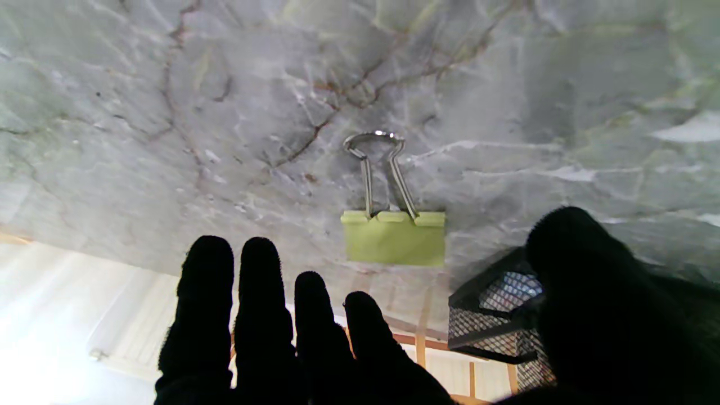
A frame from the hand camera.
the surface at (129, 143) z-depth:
15.1 cm
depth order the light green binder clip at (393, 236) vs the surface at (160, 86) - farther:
The light green binder clip at (393, 236)
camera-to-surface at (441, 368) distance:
39.9 cm
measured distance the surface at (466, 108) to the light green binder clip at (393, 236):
7.5 cm
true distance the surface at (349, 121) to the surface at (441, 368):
39.7 cm
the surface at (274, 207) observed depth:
17.8 cm
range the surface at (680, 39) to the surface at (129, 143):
20.2 cm
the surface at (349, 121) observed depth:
10.9 cm
